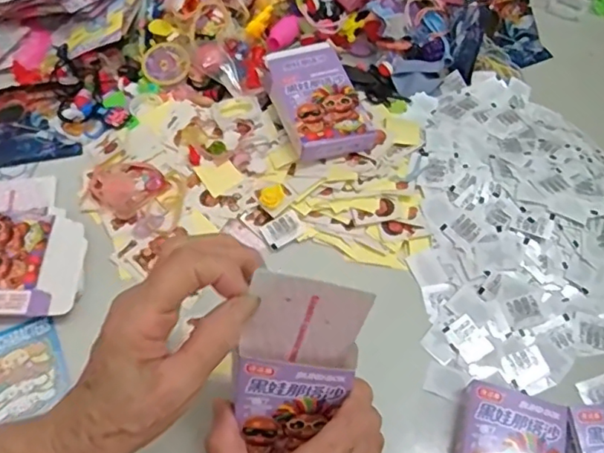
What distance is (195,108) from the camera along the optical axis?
1.695ft

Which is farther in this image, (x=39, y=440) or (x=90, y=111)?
(x=90, y=111)

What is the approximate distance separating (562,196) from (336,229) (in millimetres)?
185

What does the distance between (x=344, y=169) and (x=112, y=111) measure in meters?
0.221

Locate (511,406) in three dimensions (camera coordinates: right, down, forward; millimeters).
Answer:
(141, 121, 365)

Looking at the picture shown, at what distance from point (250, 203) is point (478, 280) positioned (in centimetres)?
19.6

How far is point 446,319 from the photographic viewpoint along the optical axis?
421 millimetres

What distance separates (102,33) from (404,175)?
1.075 feet

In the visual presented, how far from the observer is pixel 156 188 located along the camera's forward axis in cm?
47.3

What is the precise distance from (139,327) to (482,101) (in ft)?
1.302

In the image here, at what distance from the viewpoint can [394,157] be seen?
1.574 ft

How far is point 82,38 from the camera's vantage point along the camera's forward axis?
0.561m

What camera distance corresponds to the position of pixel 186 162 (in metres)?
0.491

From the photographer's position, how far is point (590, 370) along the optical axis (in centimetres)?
40.0

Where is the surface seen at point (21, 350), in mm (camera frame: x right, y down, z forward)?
(-200, 89, 408)

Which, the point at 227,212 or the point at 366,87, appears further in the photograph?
the point at 366,87

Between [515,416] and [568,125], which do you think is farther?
[568,125]

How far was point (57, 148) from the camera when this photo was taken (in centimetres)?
51.0

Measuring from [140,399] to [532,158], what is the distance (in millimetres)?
369

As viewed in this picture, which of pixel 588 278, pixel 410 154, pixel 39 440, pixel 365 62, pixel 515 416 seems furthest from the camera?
pixel 365 62

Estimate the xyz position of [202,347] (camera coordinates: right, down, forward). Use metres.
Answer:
(-0.049, 0.060, 0.277)

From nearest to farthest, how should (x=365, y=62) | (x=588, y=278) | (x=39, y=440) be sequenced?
1. (x=39, y=440)
2. (x=588, y=278)
3. (x=365, y=62)

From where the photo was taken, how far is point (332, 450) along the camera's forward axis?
0.294 metres
